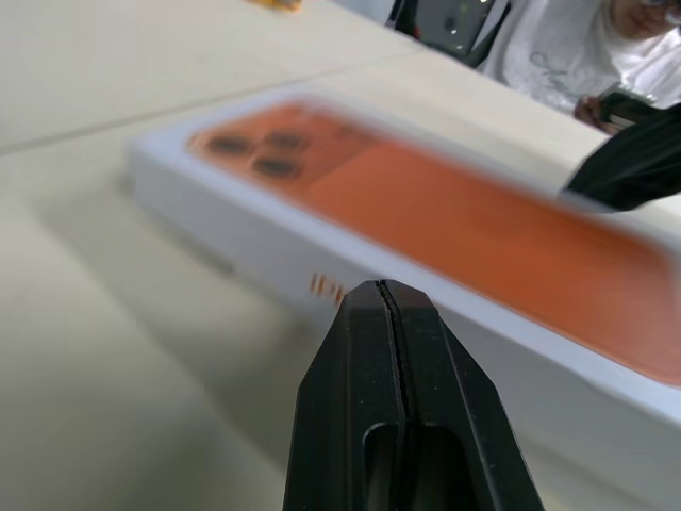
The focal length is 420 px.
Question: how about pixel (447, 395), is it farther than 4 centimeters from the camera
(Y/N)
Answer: Y

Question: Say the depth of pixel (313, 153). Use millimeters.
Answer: 146 millimeters

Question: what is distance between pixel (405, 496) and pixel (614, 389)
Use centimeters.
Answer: 6.0 centimeters

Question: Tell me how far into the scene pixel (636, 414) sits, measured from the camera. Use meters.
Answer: 0.092 meters

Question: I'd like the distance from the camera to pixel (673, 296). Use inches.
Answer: 5.0 inches

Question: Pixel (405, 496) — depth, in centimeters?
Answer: 6.0 centimeters

